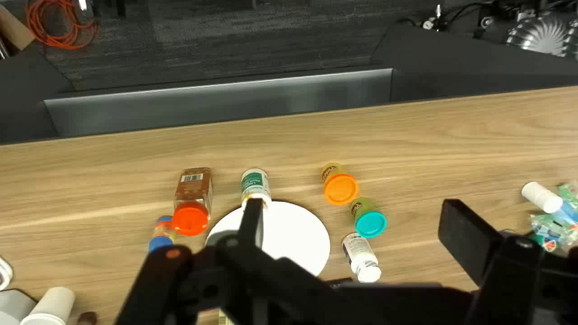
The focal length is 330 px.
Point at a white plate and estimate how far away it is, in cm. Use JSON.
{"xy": [295, 236], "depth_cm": 58.7}
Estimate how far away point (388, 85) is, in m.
1.267
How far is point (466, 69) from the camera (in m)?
0.935
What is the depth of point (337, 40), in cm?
148.8
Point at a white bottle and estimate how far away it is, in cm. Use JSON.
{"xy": [358, 251], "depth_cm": 56.5}
